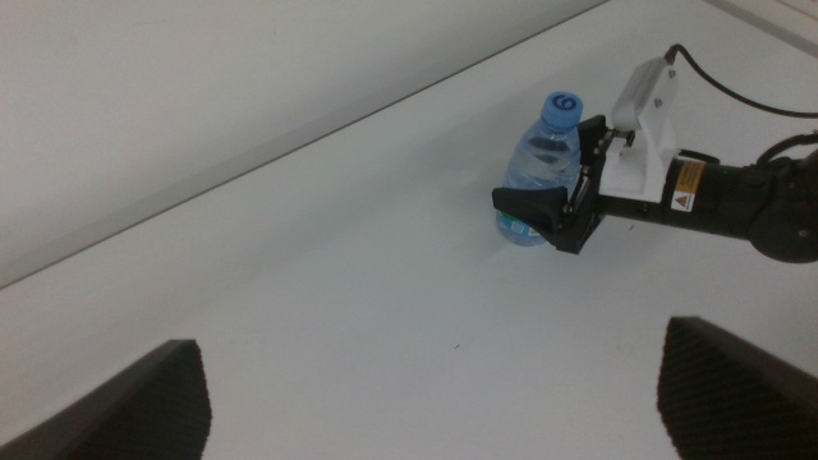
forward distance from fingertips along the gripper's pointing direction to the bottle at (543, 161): 38.4 cm
